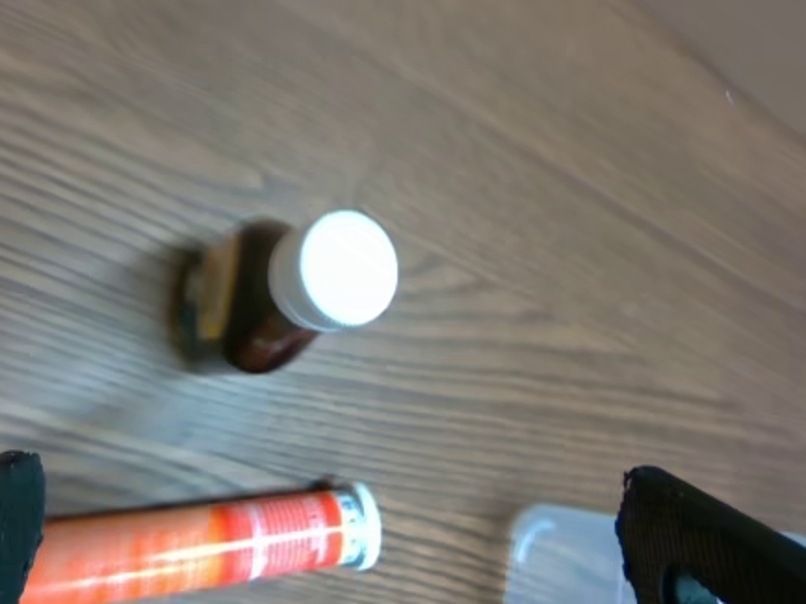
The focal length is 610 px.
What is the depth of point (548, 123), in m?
0.369
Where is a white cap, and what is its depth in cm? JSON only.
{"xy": [333, 262], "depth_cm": 15.3}
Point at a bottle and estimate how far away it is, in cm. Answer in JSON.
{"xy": [286, 283], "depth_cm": 15.4}
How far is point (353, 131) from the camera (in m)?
0.300
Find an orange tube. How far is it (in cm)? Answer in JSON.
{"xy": [114, 558], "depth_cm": 19.6}
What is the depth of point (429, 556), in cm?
28.1
